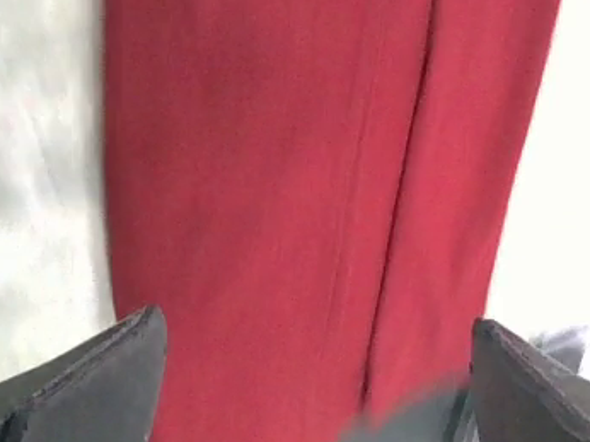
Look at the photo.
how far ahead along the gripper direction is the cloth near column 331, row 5 14.7 cm.
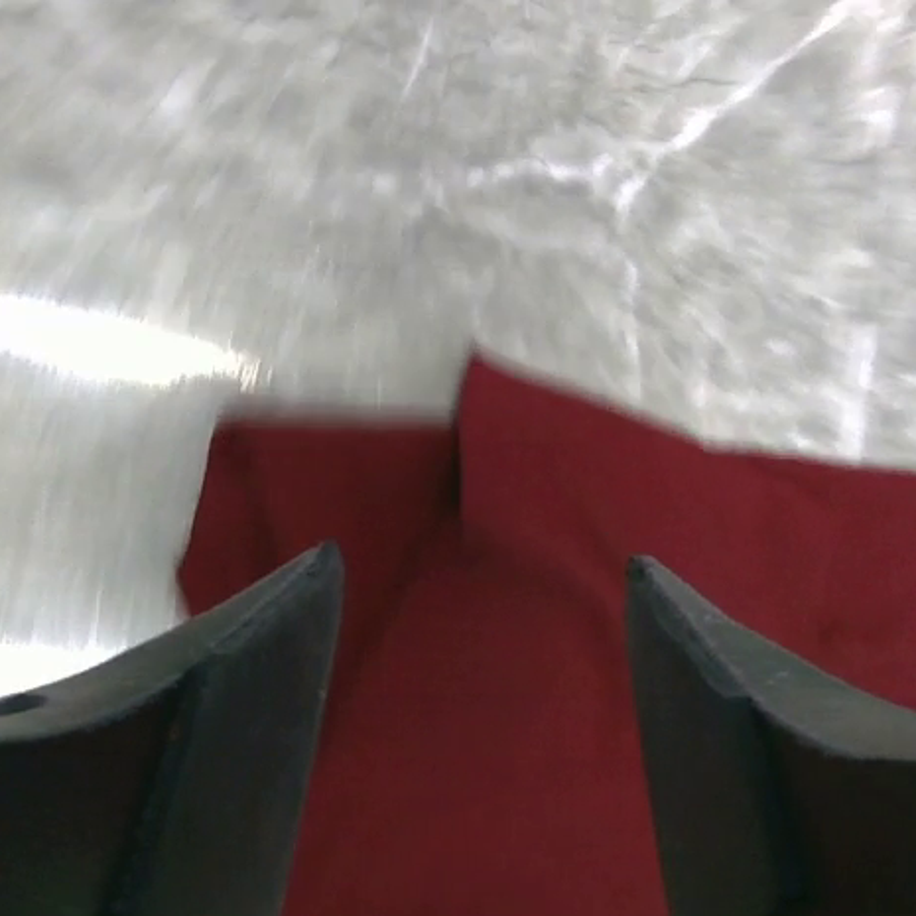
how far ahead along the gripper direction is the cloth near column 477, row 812 1.0 cm.
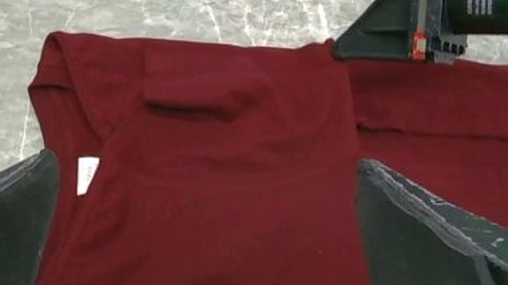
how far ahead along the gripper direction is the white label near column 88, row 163 13.9 cm.
